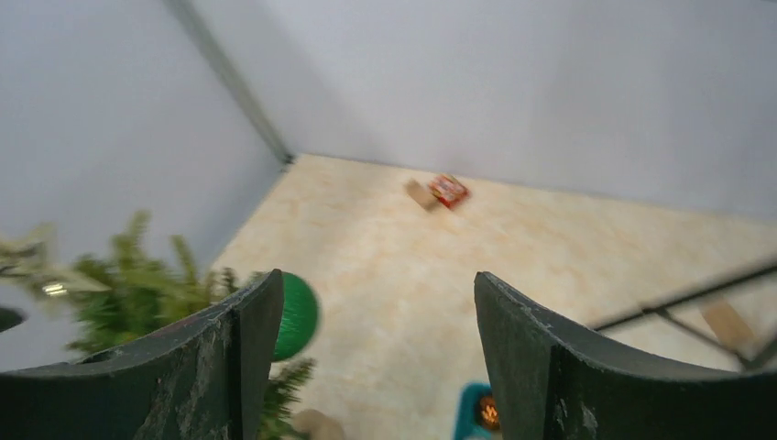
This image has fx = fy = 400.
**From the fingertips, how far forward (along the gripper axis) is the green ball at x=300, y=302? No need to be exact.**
about 3 inches

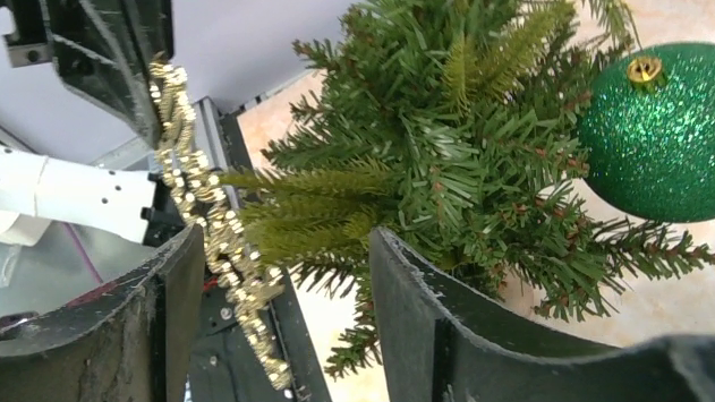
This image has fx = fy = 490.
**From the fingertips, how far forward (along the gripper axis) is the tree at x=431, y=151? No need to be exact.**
about 3 inches

